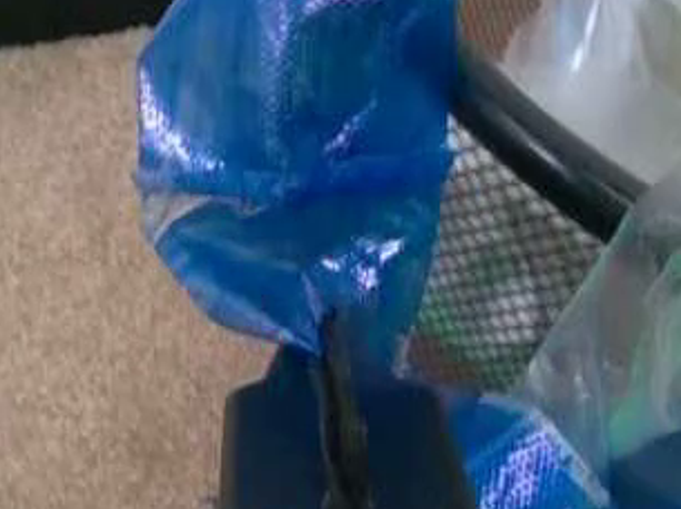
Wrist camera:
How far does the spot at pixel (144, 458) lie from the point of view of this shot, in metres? Around 0.375 metres.
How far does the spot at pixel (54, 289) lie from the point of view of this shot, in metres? Around 0.411 metres.
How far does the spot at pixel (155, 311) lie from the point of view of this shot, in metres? Around 0.417 metres.
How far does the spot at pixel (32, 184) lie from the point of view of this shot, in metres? Around 0.440 metres.
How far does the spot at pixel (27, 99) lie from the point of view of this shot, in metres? Around 0.467 metres.
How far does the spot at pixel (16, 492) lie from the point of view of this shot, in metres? Around 0.355 metres.
